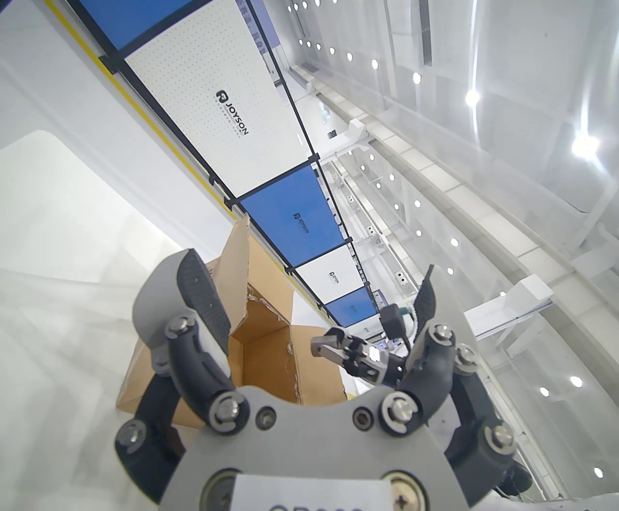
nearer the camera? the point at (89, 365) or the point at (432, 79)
point at (89, 365)
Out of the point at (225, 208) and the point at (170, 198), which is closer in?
point at (170, 198)
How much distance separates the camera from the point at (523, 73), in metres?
3.41
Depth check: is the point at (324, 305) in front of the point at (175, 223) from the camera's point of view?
nope
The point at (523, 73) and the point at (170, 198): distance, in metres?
5.51
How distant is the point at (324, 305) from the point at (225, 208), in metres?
2.86
